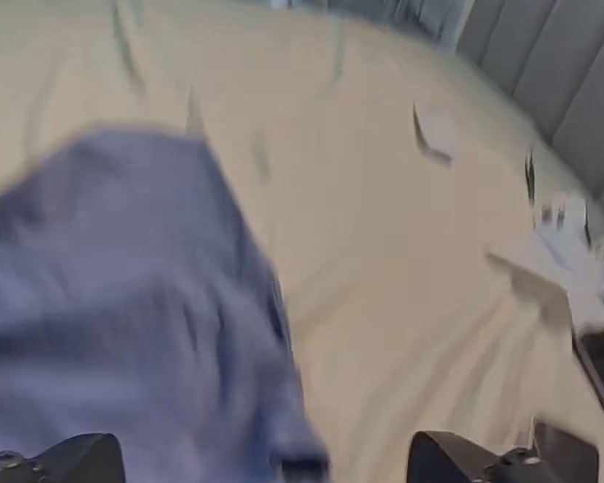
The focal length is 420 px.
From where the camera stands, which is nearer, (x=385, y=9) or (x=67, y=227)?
(x=67, y=227)

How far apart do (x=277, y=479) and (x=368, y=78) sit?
610 mm

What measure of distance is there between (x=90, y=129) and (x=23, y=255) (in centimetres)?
18.1

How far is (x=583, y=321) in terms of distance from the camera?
0.351 meters

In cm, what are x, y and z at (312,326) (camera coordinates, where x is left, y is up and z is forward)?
(-0.7, -5.8, 28.0)

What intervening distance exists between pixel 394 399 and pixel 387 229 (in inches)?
6.57

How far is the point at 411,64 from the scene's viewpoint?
0.778 meters

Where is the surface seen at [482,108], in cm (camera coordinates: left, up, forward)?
(-33.2, 24.3, 69.8)

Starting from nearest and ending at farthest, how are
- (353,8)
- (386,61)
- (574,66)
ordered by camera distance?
(574,66)
(386,61)
(353,8)

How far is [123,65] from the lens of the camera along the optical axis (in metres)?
0.475

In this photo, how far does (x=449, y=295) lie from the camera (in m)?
0.338

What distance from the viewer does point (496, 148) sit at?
0.591 meters

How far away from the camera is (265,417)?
21.4 cm

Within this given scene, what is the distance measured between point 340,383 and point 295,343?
0.128ft

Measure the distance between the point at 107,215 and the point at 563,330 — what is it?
41.0 centimetres

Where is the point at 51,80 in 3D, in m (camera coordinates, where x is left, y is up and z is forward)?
(0.296, 0.197, 0.415)

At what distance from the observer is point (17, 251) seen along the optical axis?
23.6 cm

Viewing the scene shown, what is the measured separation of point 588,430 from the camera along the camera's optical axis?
10.68 inches

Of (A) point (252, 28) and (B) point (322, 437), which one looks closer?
(B) point (322, 437)

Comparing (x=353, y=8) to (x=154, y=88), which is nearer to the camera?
(x=154, y=88)

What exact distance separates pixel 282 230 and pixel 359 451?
0.595 ft

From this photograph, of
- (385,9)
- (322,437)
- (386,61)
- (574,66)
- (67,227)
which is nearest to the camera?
(322,437)

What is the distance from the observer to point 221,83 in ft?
1.626
